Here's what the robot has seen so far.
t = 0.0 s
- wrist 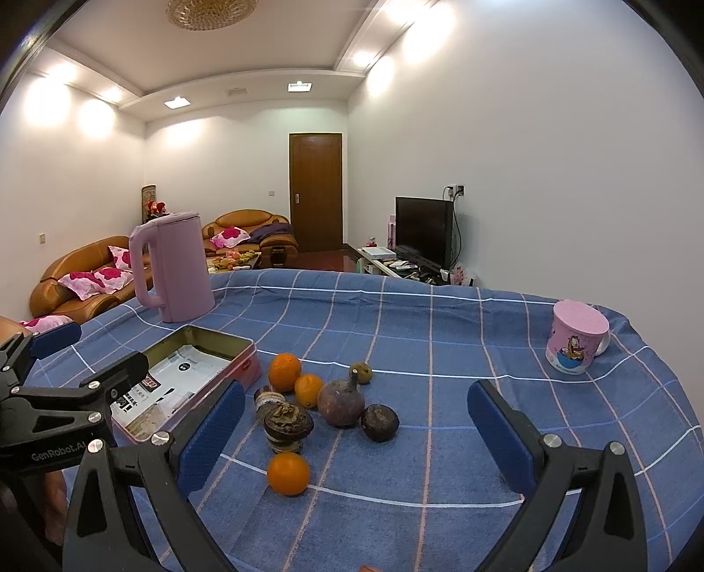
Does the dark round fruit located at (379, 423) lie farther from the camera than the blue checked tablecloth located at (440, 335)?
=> no
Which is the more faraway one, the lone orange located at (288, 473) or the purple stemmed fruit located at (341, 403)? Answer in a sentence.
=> The purple stemmed fruit is the farther one.
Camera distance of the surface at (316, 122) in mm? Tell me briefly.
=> Around 3748 millimetres.
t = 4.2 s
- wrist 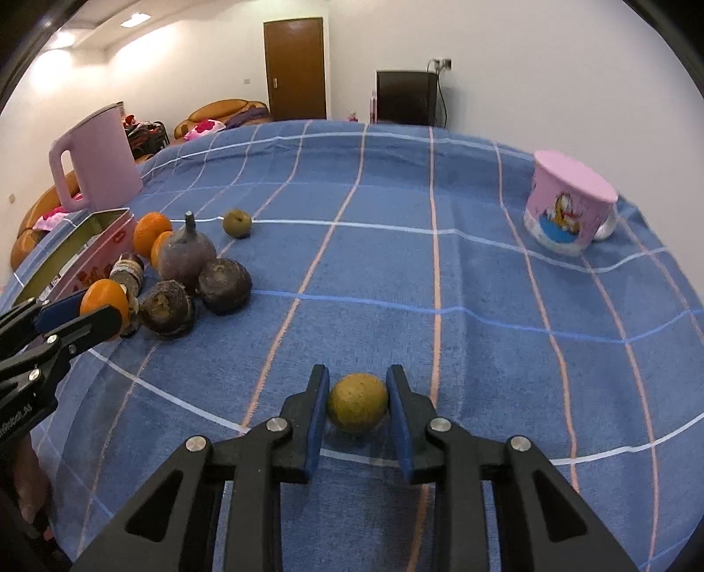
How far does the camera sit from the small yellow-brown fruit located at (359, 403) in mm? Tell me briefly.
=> Close to 101 millimetres.
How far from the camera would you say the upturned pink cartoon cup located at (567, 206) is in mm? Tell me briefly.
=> Close to 180 millimetres.
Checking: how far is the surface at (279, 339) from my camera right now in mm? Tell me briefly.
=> Looks like 153 millimetres.
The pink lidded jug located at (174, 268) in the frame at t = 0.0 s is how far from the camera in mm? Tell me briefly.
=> Estimated at 446 millimetres.
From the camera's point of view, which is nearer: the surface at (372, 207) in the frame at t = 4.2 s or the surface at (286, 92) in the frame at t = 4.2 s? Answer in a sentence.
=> Pretty sure it's the surface at (372, 207) in the frame at t = 4.2 s.
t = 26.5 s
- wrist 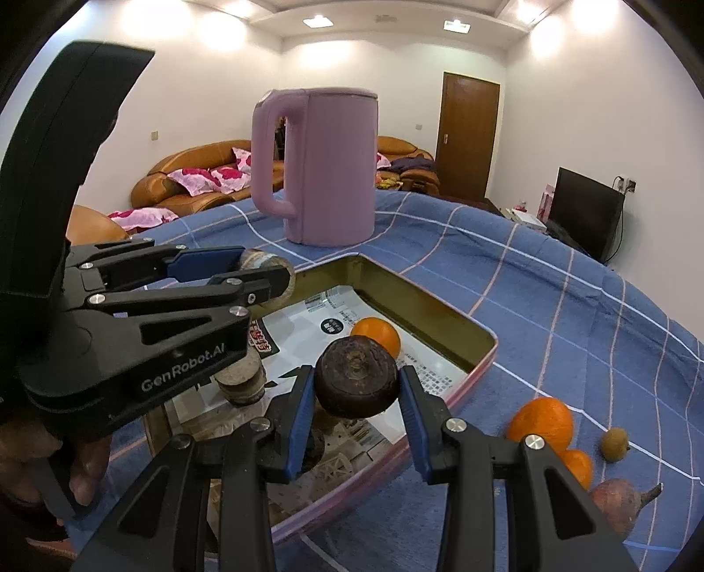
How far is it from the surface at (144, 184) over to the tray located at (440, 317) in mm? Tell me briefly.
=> Around 2556 millimetres, point to point.
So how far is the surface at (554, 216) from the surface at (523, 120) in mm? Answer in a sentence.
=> I'd say 1772 millimetres.
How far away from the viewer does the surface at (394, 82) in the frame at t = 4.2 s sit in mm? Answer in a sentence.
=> It's about 1349 millimetres away.
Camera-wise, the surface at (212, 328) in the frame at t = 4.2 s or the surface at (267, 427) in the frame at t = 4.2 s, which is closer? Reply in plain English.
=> The surface at (267, 427) in the frame at t = 4.2 s, it seems.
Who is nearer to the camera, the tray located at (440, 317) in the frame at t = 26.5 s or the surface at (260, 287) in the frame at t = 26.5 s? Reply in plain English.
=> Closer: the surface at (260, 287) in the frame at t = 26.5 s
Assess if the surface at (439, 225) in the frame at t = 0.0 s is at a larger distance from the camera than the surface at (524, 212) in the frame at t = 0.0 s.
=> yes
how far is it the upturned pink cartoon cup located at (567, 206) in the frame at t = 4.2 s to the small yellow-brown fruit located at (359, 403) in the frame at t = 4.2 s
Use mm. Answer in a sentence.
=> I get 247 millimetres.
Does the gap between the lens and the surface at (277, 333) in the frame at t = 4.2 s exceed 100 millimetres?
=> yes
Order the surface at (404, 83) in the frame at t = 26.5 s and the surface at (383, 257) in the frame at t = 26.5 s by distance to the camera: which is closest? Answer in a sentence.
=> The surface at (383, 257) in the frame at t = 26.5 s is in front.
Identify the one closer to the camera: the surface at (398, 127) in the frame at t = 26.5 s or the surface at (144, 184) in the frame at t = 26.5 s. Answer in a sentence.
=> Pretty sure it's the surface at (144, 184) in the frame at t = 26.5 s.
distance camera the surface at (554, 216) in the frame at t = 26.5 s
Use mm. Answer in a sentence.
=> That's 1514 millimetres.
